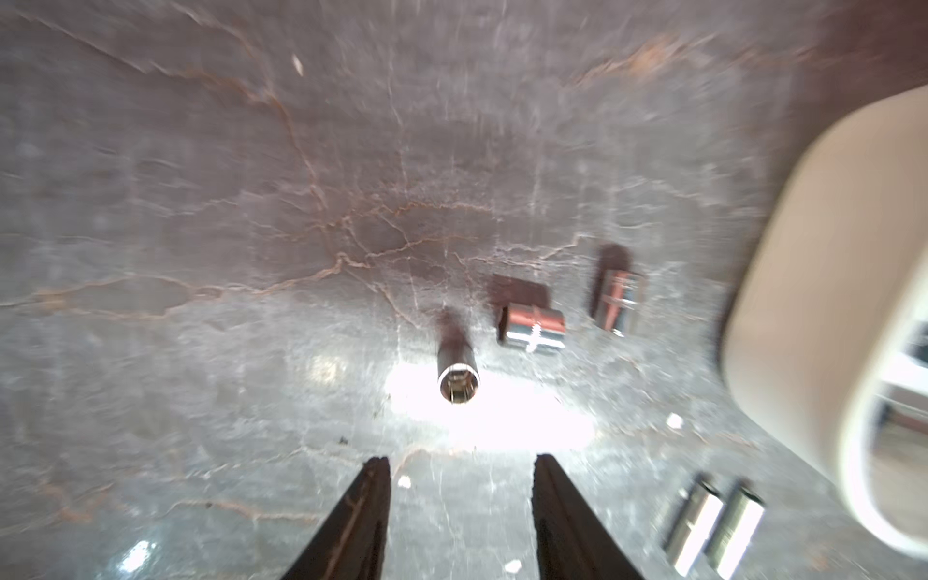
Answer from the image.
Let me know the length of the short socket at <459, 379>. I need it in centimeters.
Estimated 3 centimeters.
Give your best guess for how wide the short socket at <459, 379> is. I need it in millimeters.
About 16 millimeters.
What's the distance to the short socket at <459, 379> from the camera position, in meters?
Its depth is about 0.14 meters.
